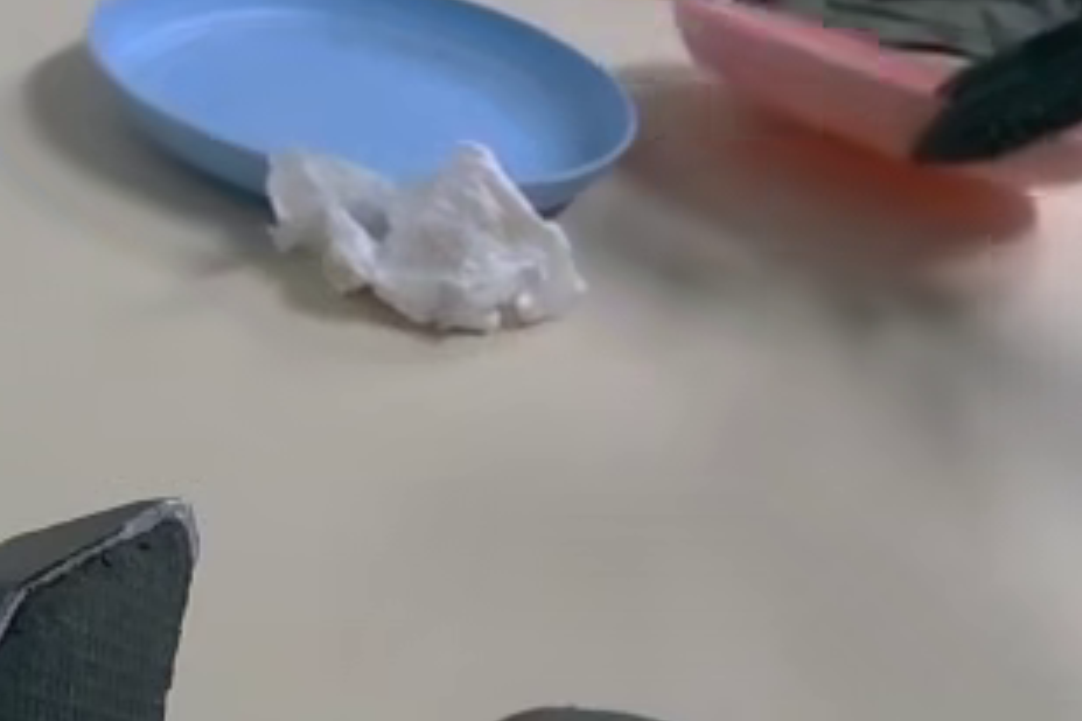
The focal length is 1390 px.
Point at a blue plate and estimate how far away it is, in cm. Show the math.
Position in the image: (236, 61)
Edges: (108, 70), (629, 101)
Apparent size = √((629 − 108)² + (101 − 70)²) = 522 px
Physical size ≈ 18.4 cm
Distance = focal length × physical size / apparent size = 1390 × 18.4 / 522 = 49.0 cm
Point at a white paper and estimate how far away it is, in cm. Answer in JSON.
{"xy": [453, 246], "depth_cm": 38.6}
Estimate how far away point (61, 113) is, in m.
0.46
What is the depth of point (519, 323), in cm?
40.3
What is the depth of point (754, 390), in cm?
39.9
